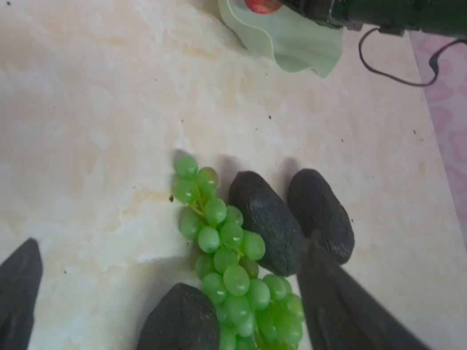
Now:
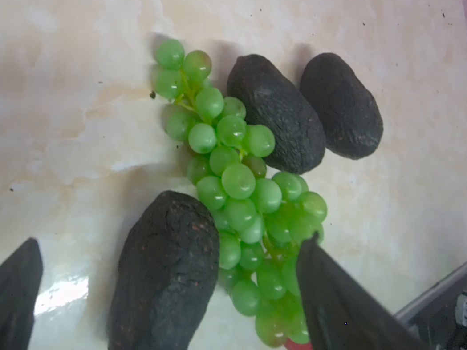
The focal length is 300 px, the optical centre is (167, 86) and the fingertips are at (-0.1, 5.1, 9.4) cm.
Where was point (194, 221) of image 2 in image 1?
[201, 311]
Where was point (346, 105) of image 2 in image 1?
[323, 218]
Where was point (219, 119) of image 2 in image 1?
[222, 225]
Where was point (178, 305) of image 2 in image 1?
out of view
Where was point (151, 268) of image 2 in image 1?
[168, 349]
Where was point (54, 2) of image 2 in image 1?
[108, 125]
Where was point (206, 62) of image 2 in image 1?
[214, 176]
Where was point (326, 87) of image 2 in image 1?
[308, 200]
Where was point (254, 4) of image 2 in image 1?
[251, 124]
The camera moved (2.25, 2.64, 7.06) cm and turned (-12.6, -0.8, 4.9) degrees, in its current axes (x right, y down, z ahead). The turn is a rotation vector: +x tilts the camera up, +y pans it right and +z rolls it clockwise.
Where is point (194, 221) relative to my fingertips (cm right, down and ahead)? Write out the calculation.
Same point in image 1: (201, 311)
Lens distortion: small
Corrected for the turn = (201, 311) rotated by (12.6, 0.8, -4.9) degrees = (215, 218)
Parallax in x = 215 - 194 = 21 px
Pixels from centre = 215 - 167 = 48 px
Depth = (focal length * move right - pixels from centre * move ahead) / parallax = (300 * 2.25 - 48 * 7.06) / 21 = (675 - 338.88) / 21 = 336.12 / 21 = 16.0 cm
Right of the camera ≈ 1.4 cm
Down from the camera ≈ 6.8 cm
Offset = (right, down, depth) - fingertips = (1.4, 6.8, 16.0) - (-0.1, 5.1, 9.4) = (1.5, 1.7, 6.6) cm
Between the fingers? no
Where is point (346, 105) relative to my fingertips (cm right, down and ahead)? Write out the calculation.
Same point in image 1: (323, 218)
Lens distortion: small, but non-square pixels can throw off triangulation
Depth by eye ≈ 23.8 cm
Right of the camera = (x - centre x) * depth / focal length = (346 - 167) * 23.8 / 300 = 14.2 cm
Down from the camera = (y - centre y) * depth / focal length = (105 - 86) * 23.8 / 300 = 1.5 cm
Offset = (right, down, depth) - fingertips = (14.2, 1.5, 23.8) - (-0.1, 5.1, 9.4) = (14.3, -3.6, 14.4) cm
Between the fingers? no
